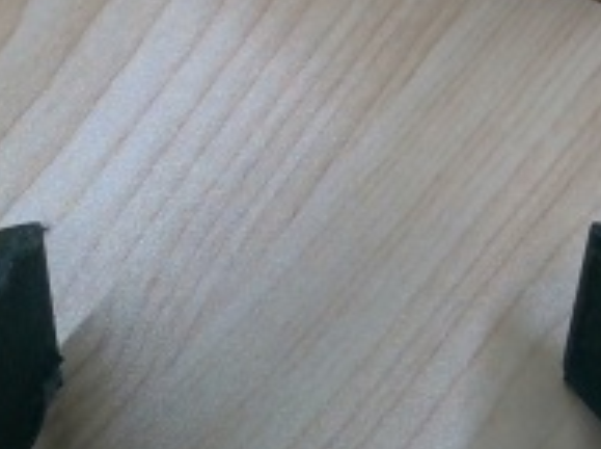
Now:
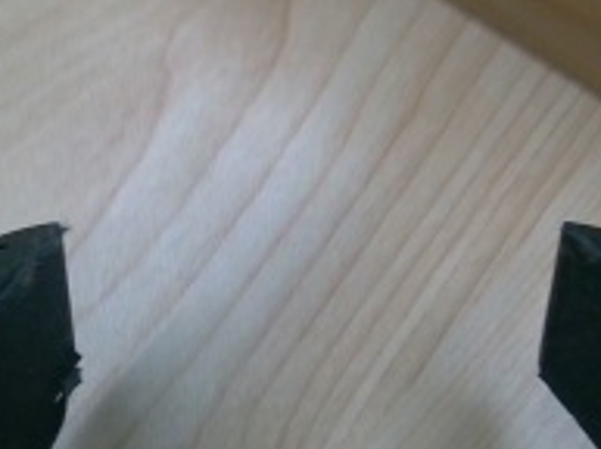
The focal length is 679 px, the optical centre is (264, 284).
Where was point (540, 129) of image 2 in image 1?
out of view
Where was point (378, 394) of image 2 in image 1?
[253, 238]
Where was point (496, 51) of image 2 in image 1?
out of view
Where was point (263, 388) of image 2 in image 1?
[134, 241]
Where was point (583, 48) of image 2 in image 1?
out of view
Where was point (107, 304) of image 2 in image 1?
out of view
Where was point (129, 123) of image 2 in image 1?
out of view
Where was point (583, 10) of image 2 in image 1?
out of view
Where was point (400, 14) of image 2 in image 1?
out of view
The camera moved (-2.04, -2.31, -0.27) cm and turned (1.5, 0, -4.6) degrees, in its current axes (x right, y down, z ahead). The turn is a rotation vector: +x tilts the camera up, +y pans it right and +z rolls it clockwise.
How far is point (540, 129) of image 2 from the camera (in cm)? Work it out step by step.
Same point in image 1: out of view, so can't triangulate
Depth ≈ 13.9 cm
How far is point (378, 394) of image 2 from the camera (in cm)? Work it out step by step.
Same point in image 1: (253, 238)
Lens distortion: small
With the camera's turn undone = (253, 238) rotated by (-1.5, 0, 4.6) degrees = (256, 255)
Shift in y = 255 − 394 = -139 px
Pixels from centre = 255 − 284 = -29 px
Depth = (focal length × move down − pixels from centre × move ahead) / shift = (679 × (-2.31) − (-29) × (-0.27)) / (-139) = (-1568.49 − 7.83) / (-139) = -1576.32 / (-139) = 11.3 cm
